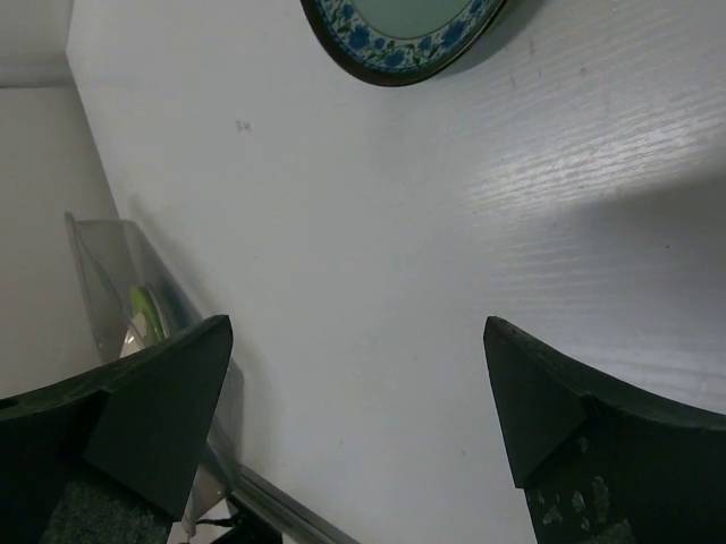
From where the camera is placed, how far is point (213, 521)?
0.684 metres

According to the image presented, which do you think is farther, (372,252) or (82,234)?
(82,234)

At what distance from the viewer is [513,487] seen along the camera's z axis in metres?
0.243

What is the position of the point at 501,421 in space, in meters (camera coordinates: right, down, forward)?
(0.037, 0.044, 0.128)

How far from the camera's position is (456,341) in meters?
0.245

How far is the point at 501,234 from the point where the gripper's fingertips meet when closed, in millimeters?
92

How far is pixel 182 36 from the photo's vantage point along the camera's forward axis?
0.399 m

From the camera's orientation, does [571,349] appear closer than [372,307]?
Yes

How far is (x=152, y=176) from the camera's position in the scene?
0.573m

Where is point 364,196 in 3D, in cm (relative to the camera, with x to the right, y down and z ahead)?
(-0.5, -4.4, 26.9)

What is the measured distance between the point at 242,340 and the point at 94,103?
19.80 inches

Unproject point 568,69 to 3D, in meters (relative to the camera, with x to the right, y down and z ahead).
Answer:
(0.072, -0.074, 0.163)

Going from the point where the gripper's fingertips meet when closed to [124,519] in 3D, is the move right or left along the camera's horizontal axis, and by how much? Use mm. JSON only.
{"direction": "left", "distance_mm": 43}

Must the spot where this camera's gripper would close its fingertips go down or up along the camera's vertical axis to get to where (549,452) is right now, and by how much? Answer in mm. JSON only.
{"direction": "down", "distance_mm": 20}

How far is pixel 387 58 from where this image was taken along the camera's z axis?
0.211 meters

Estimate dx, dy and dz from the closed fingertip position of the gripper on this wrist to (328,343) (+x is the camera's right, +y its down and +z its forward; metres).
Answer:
(-0.029, 0.040, 0.202)

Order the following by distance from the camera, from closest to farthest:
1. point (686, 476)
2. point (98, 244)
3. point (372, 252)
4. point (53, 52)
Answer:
1. point (686, 476)
2. point (372, 252)
3. point (98, 244)
4. point (53, 52)

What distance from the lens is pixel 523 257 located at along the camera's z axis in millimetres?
199

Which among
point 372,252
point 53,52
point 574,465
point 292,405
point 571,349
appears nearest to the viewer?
point 574,465

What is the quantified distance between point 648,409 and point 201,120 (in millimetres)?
433

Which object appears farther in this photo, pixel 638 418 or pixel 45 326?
pixel 45 326

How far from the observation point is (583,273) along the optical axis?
0.180 meters

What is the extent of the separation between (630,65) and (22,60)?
941mm

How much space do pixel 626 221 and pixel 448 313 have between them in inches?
4.14

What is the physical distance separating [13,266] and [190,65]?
1.904 ft

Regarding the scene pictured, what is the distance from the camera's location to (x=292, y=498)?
514 mm
